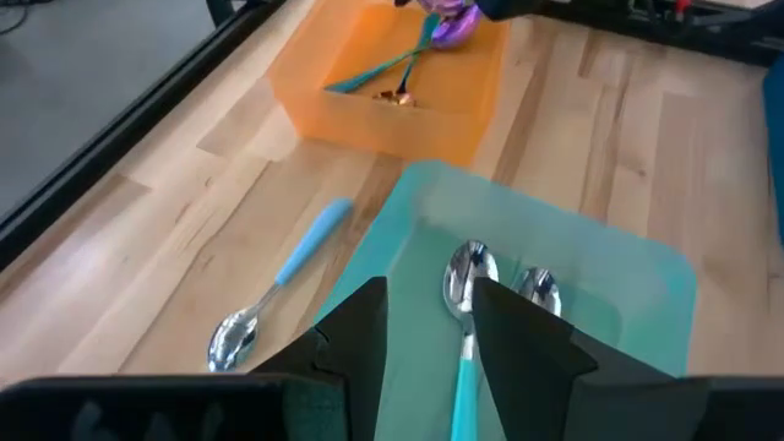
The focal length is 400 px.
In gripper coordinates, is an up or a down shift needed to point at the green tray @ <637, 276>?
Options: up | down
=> down
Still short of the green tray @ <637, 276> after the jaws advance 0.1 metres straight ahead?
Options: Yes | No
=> Yes
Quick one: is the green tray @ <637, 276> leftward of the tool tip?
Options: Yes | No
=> No
